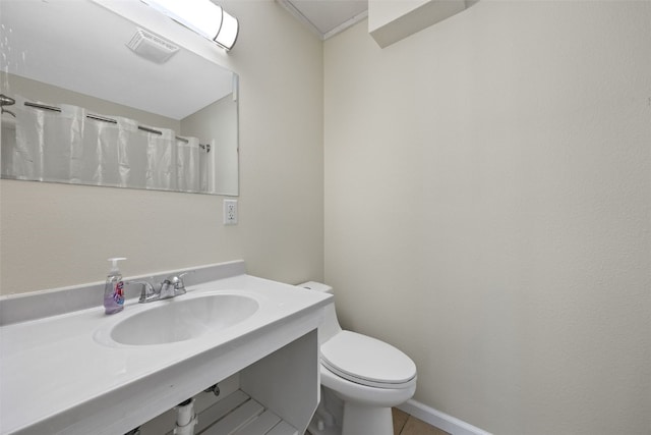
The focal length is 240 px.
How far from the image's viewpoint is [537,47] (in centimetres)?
102

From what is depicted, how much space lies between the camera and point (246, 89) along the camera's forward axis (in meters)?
1.21

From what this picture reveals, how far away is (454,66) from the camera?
1.21m

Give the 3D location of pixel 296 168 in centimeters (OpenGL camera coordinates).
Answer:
(-18, 31, -150)

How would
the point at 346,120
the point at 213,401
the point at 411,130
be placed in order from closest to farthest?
1. the point at 213,401
2. the point at 411,130
3. the point at 346,120

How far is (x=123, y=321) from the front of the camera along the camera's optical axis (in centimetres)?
68

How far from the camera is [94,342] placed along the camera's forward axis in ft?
1.79

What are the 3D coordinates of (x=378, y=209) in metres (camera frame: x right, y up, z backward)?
(0.33, 0.05, -1.46)

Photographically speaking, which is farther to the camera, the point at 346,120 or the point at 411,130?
the point at 346,120

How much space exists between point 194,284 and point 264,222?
452mm

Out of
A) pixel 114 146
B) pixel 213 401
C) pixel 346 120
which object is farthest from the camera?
pixel 346 120

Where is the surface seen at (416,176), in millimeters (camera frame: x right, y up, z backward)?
(505, 226, -1327)

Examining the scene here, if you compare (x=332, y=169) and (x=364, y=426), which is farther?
(x=332, y=169)

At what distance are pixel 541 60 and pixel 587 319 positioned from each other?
1066 mm

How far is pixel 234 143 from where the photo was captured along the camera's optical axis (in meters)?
1.15

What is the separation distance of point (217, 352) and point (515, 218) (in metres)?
1.25

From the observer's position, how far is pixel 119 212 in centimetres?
82

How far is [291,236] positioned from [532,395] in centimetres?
134

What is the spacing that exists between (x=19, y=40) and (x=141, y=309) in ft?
2.73

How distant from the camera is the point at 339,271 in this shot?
1644 mm

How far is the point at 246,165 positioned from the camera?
1211 millimetres

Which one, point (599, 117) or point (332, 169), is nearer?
point (599, 117)

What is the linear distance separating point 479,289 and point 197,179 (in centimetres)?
139
